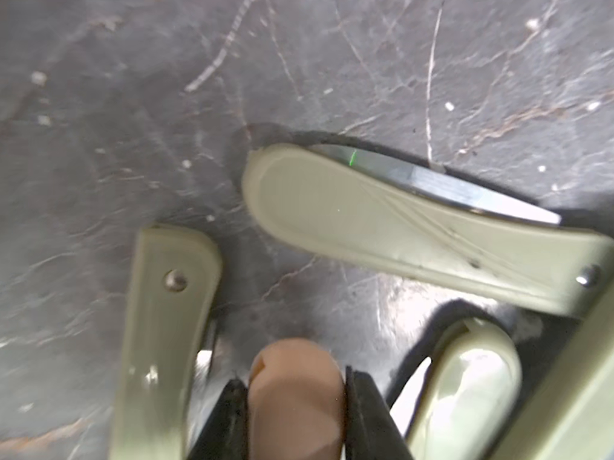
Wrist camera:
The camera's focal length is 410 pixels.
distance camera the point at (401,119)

approximately 10.2 centimetres

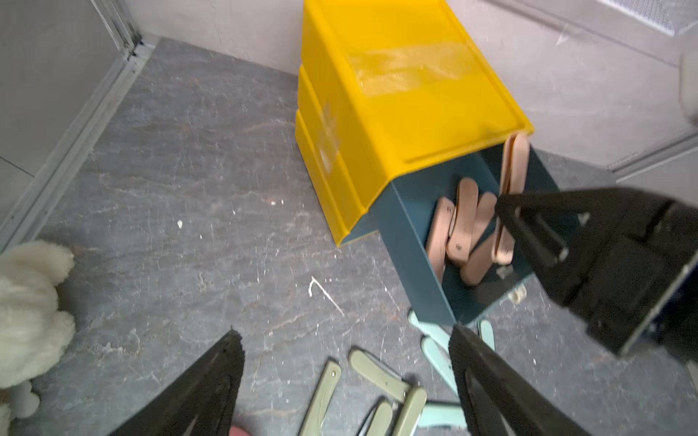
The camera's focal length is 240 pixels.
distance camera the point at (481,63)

approximately 27.4 centimetres

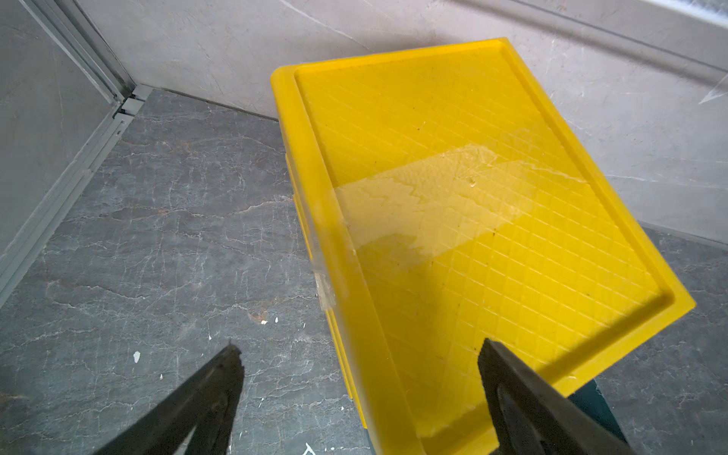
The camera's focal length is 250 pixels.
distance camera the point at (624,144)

approximately 34.1 centimetres

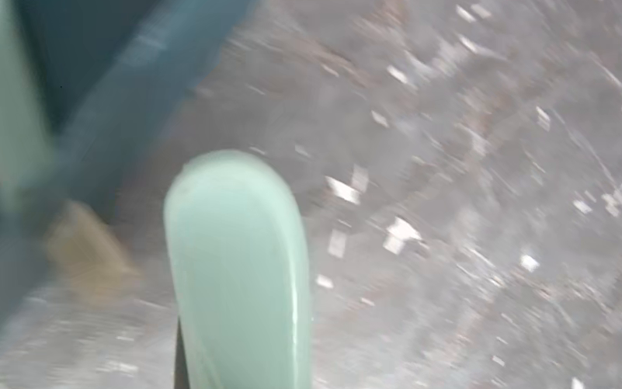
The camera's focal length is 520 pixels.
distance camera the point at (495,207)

approximately 19.0 centimetres

